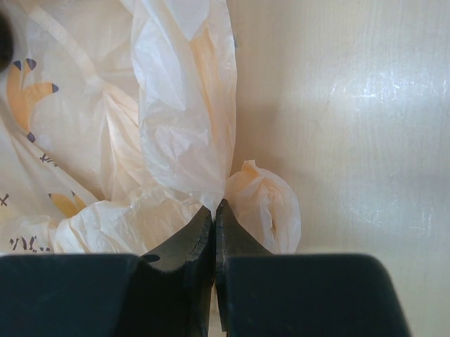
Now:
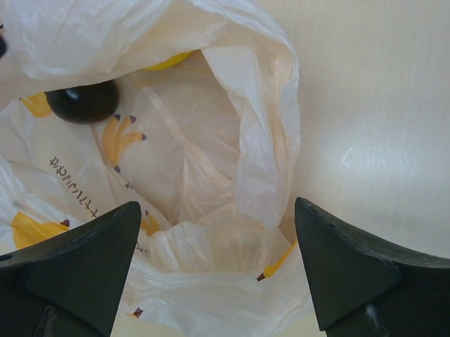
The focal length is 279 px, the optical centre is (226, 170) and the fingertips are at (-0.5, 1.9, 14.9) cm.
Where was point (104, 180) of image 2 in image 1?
[12, 154]
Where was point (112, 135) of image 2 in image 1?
[18, 91]
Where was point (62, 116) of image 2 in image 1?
out of view
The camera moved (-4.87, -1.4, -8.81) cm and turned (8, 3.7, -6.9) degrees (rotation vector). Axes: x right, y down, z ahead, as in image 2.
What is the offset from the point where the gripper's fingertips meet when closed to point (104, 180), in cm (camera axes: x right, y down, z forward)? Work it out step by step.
In image 1: (12, 154)
Lens distortion: small
Corrected for the turn = (12, 154) rotated by (-8, -3.7, 6.9) degrees = (-16, 165)
Parallax in x = -16 - 104 = -120 px
Pixels from centre = -16 - 226 = -242 px
Depth = (focal length × move right - pixels from centre × move ahead) / parallax = (279 × (-4.87) - (-242) × (-8.81)) / (-120) = (-1358.73 - 2132.02) / (-120) = -3490.75 / (-120) = 29.1 cm
Right of the camera = (x - centre x) × depth / focal length = (104 - 226) × 29.1 / 279 = -12.7 cm
Down from the camera = (y - centre y) × depth / focal length = (180 - 170) × 29.1 / 279 = 1.0 cm
Offset = (right, down, depth) - fingertips = (-12.7, 1.0, 29.1) - (-0.5, 1.9, 14.9) = (-12.2, -0.9, 14.2) cm
Between the fingers? no
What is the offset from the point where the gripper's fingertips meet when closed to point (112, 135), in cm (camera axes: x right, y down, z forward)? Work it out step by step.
In image 1: (18, 91)
Lens distortion: small
Corrected for the turn = (18, 91) rotated by (-8, -3.7, 6.9) degrees = (6, 103)
Parallax in x = 6 - 112 = -106 px
Pixels from centre = 6 - 226 = -220 px
Depth = (focal length × move right - pixels from centre × move ahead) / parallax = (279 × (-4.87) - (-220) × (-8.81)) / (-106) = (-1358.73 - 1938.2) / (-106) = -3296.93 / (-106) = 31.1 cm
Right of the camera = (x - centre x) × depth / focal length = (112 - 226) × 31.1 / 279 = -12.7 cm
Down from the camera = (y - centre y) × depth / focal length = (135 - 170) × 31.1 / 279 = -3.9 cm
Offset = (right, down, depth) - fingertips = (-12.7, -3.9, 31.1) - (-0.5, 1.9, 14.9) = (-12.2, -5.8, 16.2) cm
Between the fingers? no
